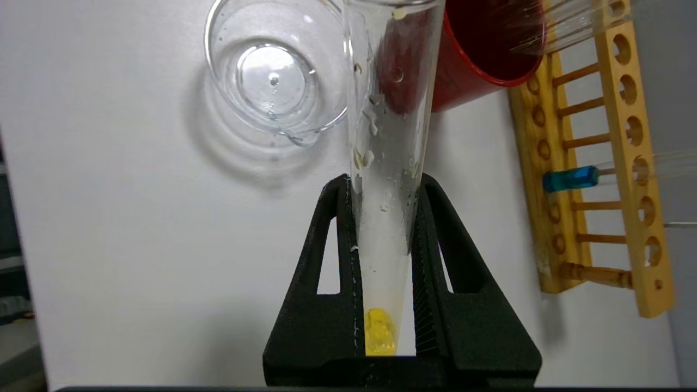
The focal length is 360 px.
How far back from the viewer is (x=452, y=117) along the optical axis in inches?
11.54

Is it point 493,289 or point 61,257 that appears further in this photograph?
point 61,257

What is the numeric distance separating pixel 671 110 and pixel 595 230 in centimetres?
16.8

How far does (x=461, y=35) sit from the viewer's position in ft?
0.787

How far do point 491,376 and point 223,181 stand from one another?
0.561 feet

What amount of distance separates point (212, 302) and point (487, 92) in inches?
7.96

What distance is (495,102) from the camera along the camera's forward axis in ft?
1.036

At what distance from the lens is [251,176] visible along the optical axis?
218 mm

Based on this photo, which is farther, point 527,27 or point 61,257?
point 527,27

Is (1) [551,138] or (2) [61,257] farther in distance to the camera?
(1) [551,138]

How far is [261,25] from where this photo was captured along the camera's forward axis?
0.224 meters

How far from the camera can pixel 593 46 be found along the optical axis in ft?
1.272

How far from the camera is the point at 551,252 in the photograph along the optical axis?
32.0 cm

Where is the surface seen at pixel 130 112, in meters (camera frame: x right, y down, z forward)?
(-0.119, -0.047, 0.189)

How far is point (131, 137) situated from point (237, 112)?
59 mm

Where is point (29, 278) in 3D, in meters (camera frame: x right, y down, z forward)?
(-0.152, 0.037, 0.166)

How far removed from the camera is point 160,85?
196 millimetres
